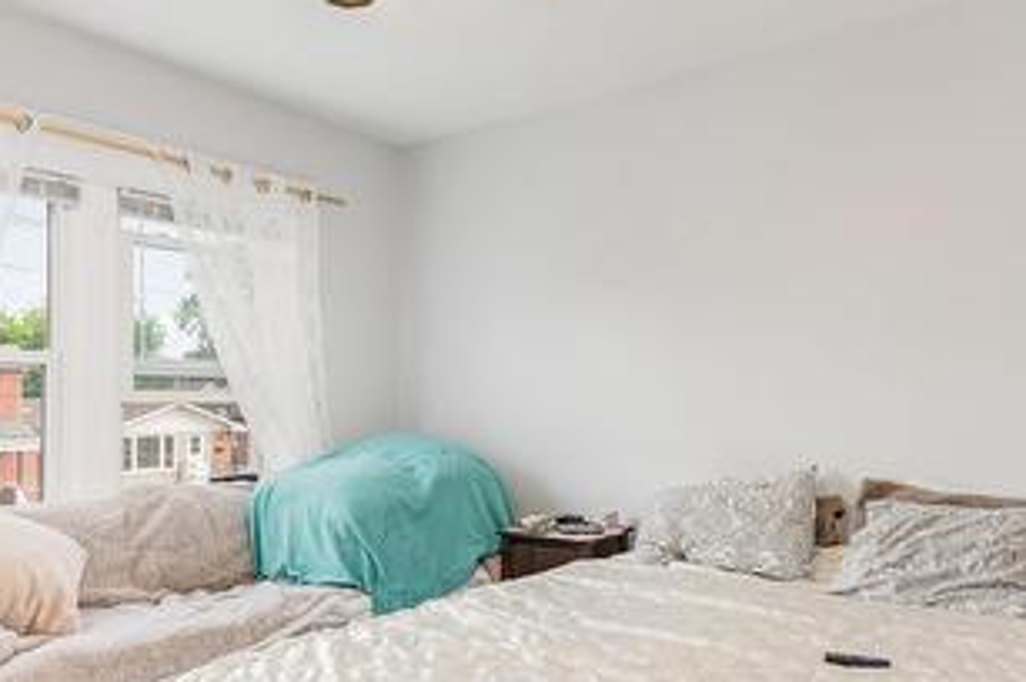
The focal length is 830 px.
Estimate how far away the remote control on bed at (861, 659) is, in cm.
188.2
